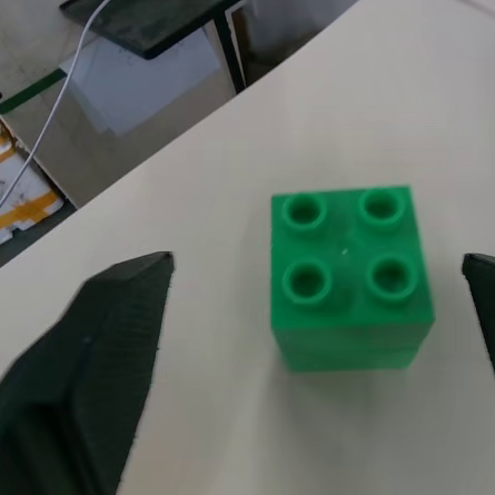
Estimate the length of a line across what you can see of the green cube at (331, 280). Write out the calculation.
Real size: about 3.3 cm
Edge pixels: (270, 284), (426, 275)
Size in the image = sqrt((426 - 270)^2 + (284 - 275)^2) = 156 px
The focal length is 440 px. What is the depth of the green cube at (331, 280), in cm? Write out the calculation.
Depth = focal length * real size / size in the image = 440 * 3.3 / 156 = 9.3 cm
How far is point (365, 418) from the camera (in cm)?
11.1
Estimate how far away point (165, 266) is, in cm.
9.1
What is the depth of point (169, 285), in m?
0.095
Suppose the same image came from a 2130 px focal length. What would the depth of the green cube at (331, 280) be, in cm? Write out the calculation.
Depth = focal length * real size / size in the image = 2130 * 3.3 / 156 = 45.1 cm
